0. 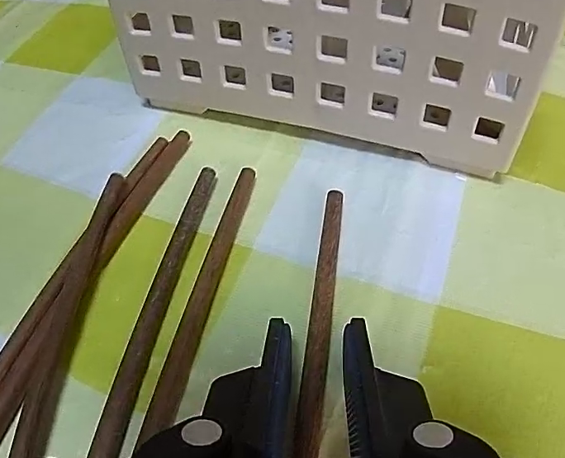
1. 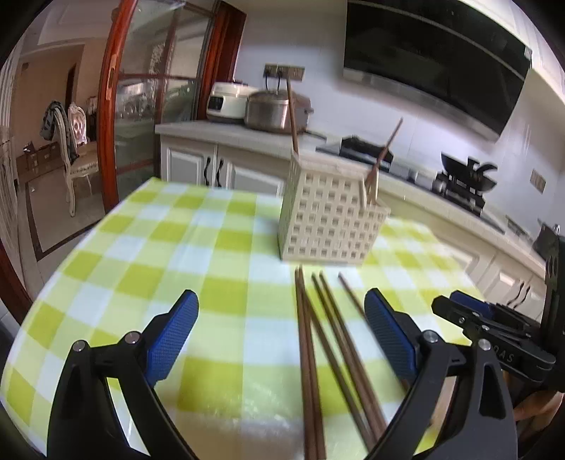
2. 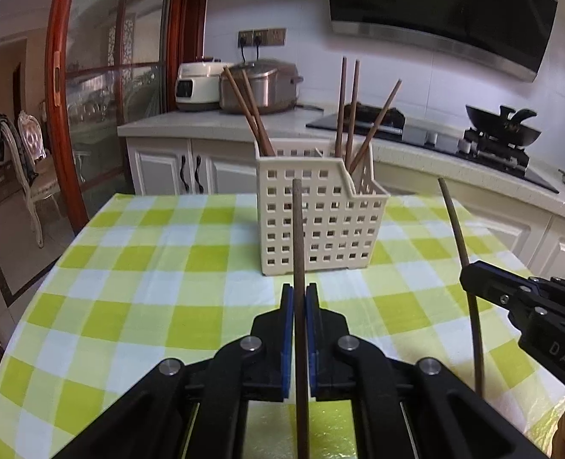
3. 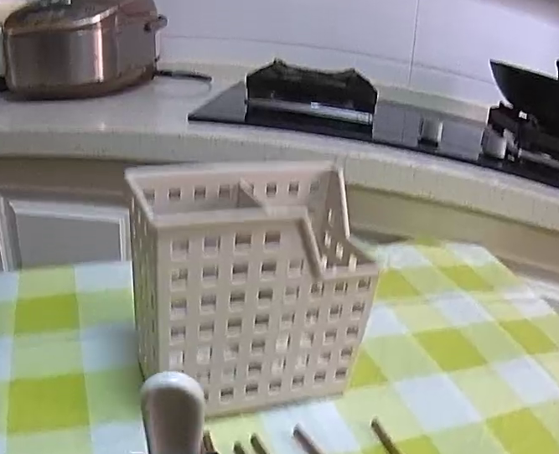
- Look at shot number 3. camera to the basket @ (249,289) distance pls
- 0.285 m
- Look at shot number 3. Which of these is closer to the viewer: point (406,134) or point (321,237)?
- point (321,237)
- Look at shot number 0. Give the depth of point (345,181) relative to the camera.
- 0.166 m
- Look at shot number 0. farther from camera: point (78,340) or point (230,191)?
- point (230,191)
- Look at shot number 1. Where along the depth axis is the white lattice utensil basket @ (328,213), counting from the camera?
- 0.280 m
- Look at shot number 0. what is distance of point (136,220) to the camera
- 0.160 m
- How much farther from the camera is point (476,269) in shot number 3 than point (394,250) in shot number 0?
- 0.456 m
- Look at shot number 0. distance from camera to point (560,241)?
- 0.148 m
